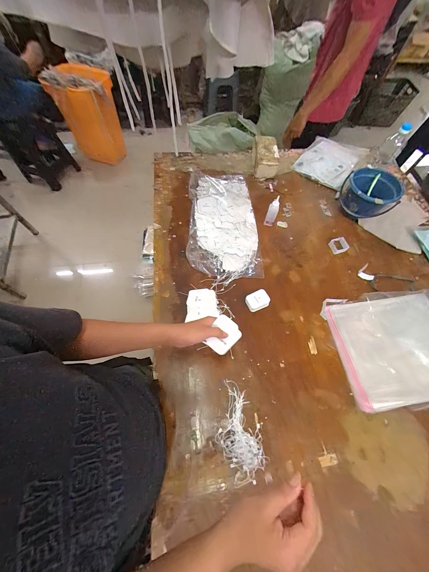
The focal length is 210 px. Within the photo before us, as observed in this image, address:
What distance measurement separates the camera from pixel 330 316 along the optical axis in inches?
27.39

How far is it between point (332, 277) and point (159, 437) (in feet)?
2.365

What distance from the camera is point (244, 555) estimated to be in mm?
240

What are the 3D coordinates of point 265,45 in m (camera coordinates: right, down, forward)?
(0.106, -0.495, 0.437)

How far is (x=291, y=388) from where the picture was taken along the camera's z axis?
0.598 metres

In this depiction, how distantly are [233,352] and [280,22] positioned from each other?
2.370m

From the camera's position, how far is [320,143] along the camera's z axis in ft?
3.519

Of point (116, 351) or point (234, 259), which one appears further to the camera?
point (234, 259)

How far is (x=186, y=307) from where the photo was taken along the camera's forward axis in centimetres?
69.3

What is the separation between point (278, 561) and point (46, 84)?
2607 mm

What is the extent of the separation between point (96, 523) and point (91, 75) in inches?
92.15

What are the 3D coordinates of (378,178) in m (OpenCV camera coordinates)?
(0.645, -0.422, 0.830)

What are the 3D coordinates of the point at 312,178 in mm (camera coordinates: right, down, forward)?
(452, -494, 972)

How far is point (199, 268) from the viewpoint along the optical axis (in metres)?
0.748

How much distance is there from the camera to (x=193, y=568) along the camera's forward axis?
25.3cm

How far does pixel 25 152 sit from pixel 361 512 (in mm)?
2910

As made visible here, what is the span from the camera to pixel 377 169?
2.708 feet

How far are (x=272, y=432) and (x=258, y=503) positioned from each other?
311 mm

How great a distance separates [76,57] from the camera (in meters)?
1.623

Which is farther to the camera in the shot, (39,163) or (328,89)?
(39,163)

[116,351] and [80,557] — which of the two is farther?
[116,351]

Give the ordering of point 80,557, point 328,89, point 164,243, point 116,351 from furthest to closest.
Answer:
1. point 328,89
2. point 164,243
3. point 116,351
4. point 80,557

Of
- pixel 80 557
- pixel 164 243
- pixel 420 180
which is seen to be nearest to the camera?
pixel 80 557
